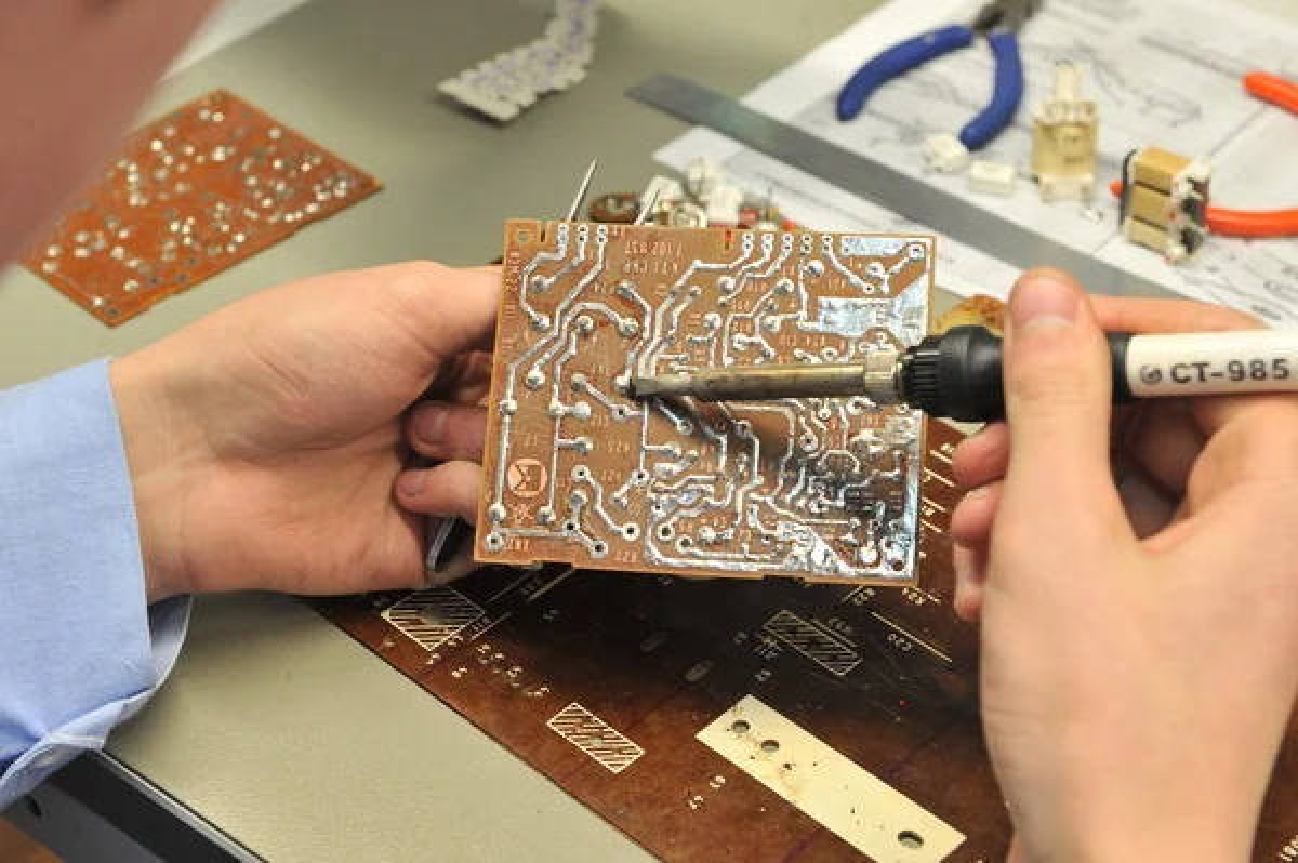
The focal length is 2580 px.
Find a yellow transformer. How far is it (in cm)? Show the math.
Location: (1065, 139)
Endpoints: (1063, 200), (1067, 63)
Size in the image = √((1067 - 1063)² + (200 - 63)²) = 137 px
Physical size ≈ 4.6 cm
Distance = focal length × physical size / size in the image = 2580 × 4.6 / 137 = 86.6 cm
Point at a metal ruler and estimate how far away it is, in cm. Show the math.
Location: (883, 187)
Endpoints: (641, 83), (1173, 295)
Size in the image = √((1173 - 641)² + (295 - 83)²) = 573 px
Physical size ≈ 19.6 cm
Distance = focal length × physical size / size in the image = 2580 × 19.6 / 573 = 88.3 cm
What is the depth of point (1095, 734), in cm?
58.6
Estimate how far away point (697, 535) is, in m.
0.688
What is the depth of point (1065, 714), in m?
0.589
